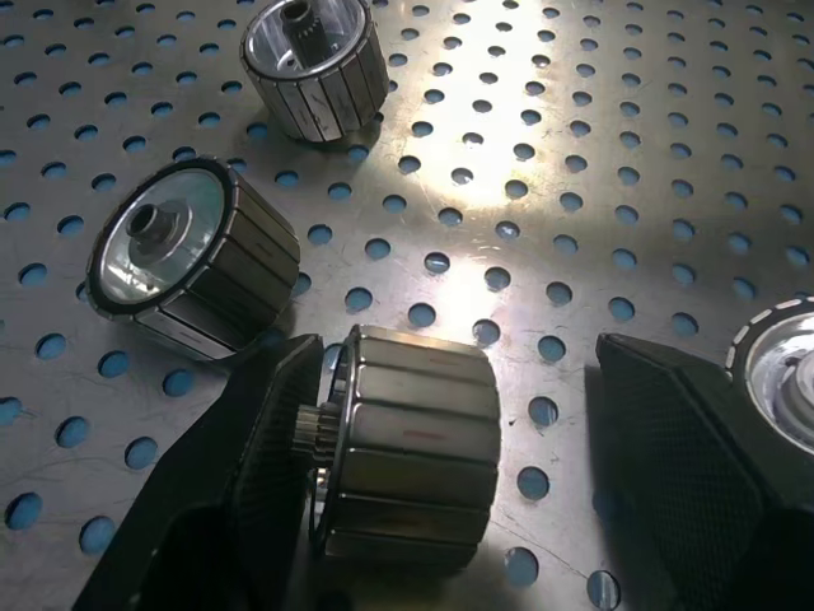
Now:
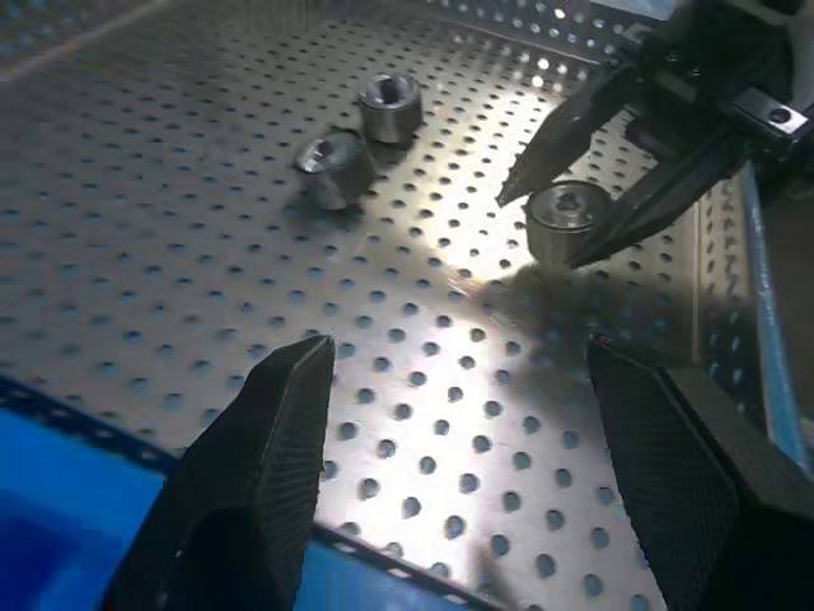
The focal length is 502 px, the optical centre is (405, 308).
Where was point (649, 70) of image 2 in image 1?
out of view
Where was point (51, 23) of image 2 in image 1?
out of view
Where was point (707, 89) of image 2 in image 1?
out of view
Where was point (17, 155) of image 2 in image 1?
out of view
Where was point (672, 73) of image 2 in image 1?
out of view
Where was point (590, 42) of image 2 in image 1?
out of view
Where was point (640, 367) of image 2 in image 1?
on the gripper
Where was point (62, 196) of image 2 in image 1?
out of view
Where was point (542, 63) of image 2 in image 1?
out of view
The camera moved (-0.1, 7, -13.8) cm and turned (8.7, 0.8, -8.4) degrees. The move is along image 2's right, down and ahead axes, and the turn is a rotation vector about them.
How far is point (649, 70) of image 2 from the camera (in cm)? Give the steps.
Match in image 1: out of view, so can't triangulate
Depth ≈ 18.1 cm
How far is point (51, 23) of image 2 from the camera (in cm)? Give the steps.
Match in image 1: out of view, so can't triangulate
Depth ≈ 32.8 cm
